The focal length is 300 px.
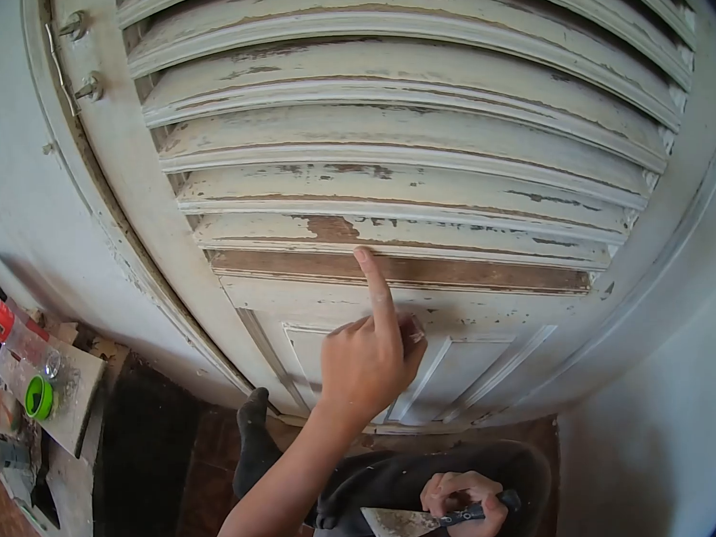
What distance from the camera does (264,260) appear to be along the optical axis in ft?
0.922

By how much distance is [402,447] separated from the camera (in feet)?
2.906

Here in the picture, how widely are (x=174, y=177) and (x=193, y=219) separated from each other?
0.049 metres

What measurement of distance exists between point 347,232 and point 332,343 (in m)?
0.108

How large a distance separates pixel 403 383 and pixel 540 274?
0.602 ft

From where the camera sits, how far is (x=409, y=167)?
0.212 metres

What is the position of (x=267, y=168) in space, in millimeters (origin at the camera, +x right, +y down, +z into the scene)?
(-71, -79, 216)

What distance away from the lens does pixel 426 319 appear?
1.120 feet

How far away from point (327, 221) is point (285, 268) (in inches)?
2.86

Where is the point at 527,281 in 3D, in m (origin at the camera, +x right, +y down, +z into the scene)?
(0.180, 0.014, 0.275)

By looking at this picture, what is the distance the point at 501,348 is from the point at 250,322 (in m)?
0.376

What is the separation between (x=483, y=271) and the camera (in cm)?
27.6

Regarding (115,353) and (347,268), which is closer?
(347,268)

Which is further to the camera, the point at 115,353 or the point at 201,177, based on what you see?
the point at 115,353

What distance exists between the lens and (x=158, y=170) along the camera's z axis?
19.9 centimetres

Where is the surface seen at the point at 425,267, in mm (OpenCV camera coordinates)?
(65, -1, 278)

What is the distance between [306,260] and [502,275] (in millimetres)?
198

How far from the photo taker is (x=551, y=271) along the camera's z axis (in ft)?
0.886

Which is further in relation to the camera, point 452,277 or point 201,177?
point 452,277

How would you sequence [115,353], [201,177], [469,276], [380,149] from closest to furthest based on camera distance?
1. [380,149]
2. [201,177]
3. [469,276]
4. [115,353]

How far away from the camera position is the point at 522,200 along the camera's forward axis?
208 mm

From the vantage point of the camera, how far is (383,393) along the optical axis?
25.5 cm

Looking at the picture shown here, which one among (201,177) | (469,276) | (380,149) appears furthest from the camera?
(469,276)
